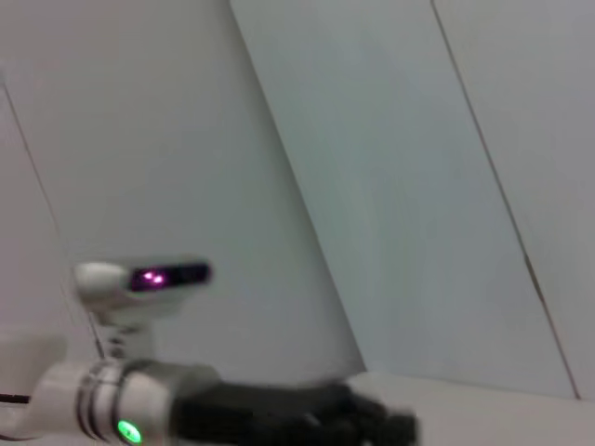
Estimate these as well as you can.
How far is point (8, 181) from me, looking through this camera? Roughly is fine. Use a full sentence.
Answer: The depth of point (8, 181) is 728 millimeters.
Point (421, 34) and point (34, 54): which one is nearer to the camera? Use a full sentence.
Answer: Between point (34, 54) and point (421, 34), the nearer to the camera turns out to be point (421, 34).
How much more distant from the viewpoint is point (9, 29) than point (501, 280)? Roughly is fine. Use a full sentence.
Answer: The depth gap between point (501, 280) and the farther point (9, 29) is 104 millimeters.
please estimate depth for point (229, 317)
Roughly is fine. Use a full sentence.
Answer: Point (229, 317) appears at a camera distance of 819 millimeters.
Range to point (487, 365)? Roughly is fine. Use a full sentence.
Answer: From where the picture was taken, point (487, 365) is about 694 millimeters away.
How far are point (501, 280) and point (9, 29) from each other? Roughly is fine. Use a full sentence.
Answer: Point (501, 280) and point (9, 29) are 701 millimeters apart.
